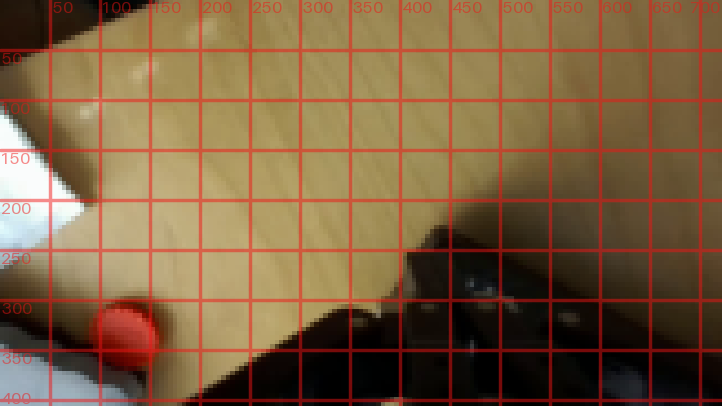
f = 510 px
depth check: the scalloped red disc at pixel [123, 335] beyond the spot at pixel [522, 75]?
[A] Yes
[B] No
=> [A]
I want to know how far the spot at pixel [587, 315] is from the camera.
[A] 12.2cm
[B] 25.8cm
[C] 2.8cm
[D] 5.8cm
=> [A]
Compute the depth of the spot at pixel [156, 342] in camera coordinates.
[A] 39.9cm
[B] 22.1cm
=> [B]
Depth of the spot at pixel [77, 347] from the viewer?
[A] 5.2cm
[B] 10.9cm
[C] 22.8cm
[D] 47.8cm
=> [C]
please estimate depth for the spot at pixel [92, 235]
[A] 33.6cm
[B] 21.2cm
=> [B]
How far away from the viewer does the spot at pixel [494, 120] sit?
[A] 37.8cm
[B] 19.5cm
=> [B]
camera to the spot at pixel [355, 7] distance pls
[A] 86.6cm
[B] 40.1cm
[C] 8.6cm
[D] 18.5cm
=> [D]
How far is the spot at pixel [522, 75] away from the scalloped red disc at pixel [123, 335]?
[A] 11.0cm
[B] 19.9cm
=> [B]
